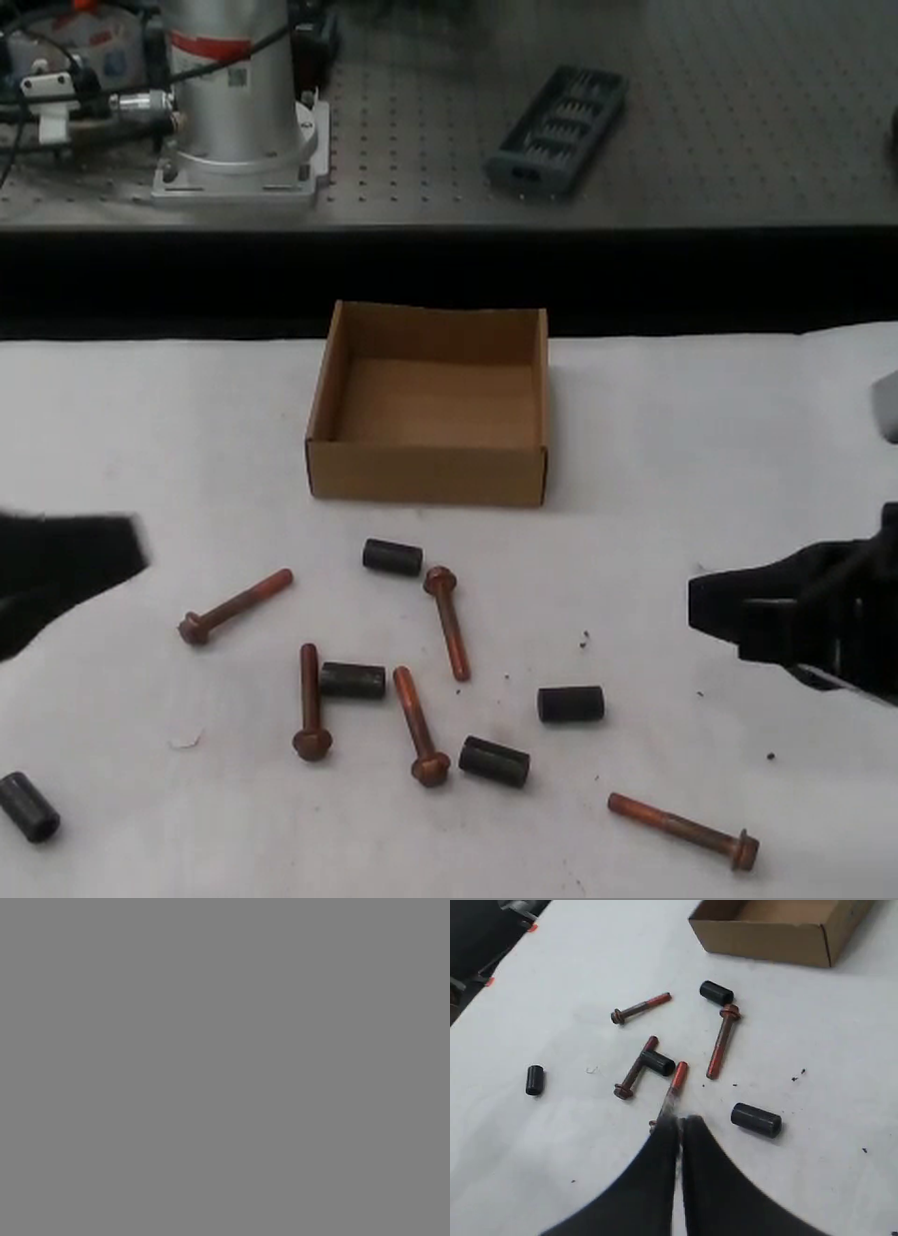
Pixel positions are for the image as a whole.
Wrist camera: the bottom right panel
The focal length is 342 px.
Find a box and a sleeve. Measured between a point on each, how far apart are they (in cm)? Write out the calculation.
Box: at (765, 936), depth ≈ 32.6 cm
Sleeve: at (756, 1120), depth ≈ 25.8 cm
Gap across the image ≈ 16.3 cm
Depth gap = 32.6 - 25.8 = 6.8 cm
Total distance = √(gap across the image² + depth gap²) = √(16.3² + 6.8²) = 17.7 cm
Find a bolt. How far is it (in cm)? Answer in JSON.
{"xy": [675, 1078], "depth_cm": 32.3}
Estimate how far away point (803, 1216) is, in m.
0.226
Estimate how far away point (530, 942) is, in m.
0.665
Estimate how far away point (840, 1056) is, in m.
0.271
